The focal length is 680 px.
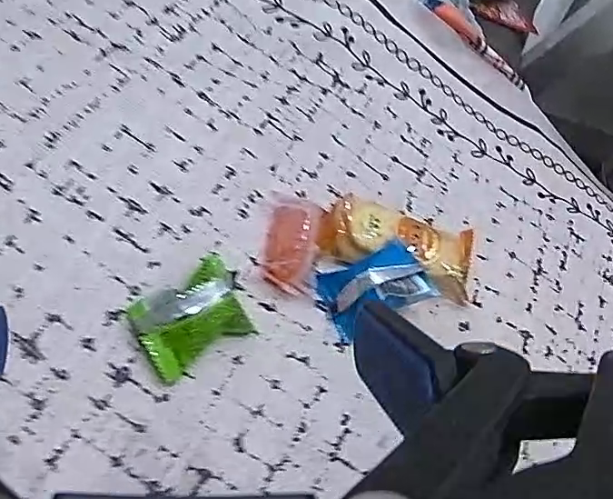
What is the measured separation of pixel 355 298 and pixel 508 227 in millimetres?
165

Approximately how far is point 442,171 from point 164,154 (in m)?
0.20

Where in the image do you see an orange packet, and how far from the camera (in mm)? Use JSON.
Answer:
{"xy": [399, 241], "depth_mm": 390}

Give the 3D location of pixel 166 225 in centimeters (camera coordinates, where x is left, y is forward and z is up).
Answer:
(7.4, 35.4, 1.2)

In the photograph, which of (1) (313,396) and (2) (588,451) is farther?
(1) (313,396)

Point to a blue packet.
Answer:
(376, 286)

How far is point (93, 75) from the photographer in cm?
38.2

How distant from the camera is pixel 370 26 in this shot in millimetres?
506

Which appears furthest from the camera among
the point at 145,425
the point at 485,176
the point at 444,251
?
the point at 485,176

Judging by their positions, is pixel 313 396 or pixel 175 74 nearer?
pixel 313 396

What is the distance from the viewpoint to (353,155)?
0.45 meters

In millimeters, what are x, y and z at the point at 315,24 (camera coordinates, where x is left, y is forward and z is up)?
(-10, 490, 167)

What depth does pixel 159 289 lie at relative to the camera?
334 mm

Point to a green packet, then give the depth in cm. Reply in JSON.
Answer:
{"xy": [190, 318], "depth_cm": 31.2}

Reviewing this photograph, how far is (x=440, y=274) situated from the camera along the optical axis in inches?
15.55

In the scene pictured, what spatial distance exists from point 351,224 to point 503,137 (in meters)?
0.21

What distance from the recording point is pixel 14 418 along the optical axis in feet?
0.89

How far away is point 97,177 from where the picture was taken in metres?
0.35

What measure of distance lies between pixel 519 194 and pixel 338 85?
161 millimetres

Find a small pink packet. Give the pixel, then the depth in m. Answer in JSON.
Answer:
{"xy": [291, 241], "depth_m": 0.371}

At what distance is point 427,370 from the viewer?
0.11 meters
